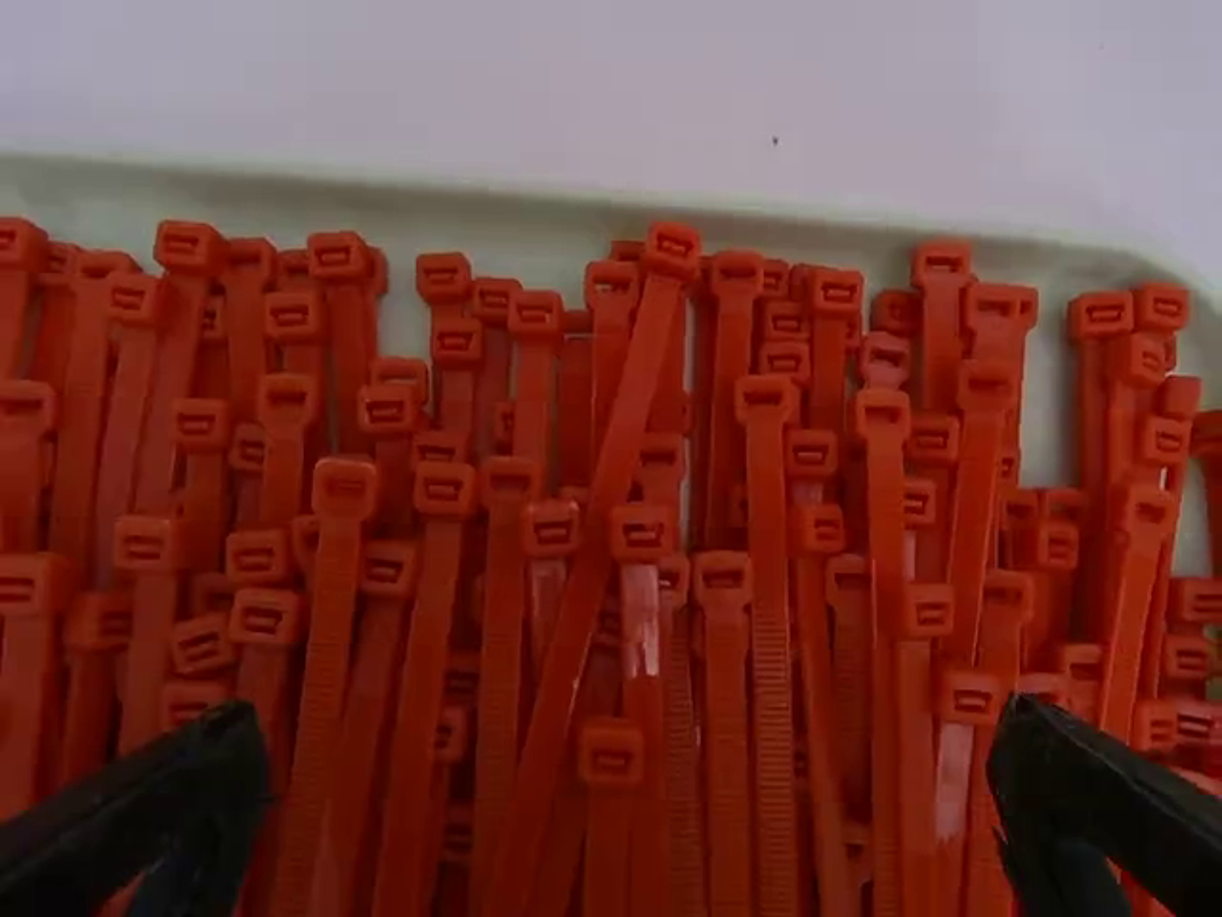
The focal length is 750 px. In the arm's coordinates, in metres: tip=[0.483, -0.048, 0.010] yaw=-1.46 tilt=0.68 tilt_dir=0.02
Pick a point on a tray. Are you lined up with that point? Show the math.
Tray: at (537, 239)
Spot straight below the gripper: (626, 726)
Offset right in the image ≈ -0.015 m
Offset up in the image ≈ 0.084 m
Image right, in the arm's axes = (cos(yaw), sin(yaw)) = (cos(-1.46), sin(-1.46)) = (0.111, -0.994)
Image up, in the arm's axes = (-sin(yaw), cos(yaw)) = (0.994, 0.111)
Move = offset right × image right + offset up × image up = -0.015 × (0.111, -0.994) + 0.084 × (0.994, 0.111) = (0.082, 0.024) m
Target = tip + move = (0.483, -0.048) + (0.082, 0.024) = (0.565, -0.024) m
Length of the move = √(0.082² + 0.024²) = 0.085 m
Lined up (within 0.02 m)? 0.085 ≥ 0.02, so no
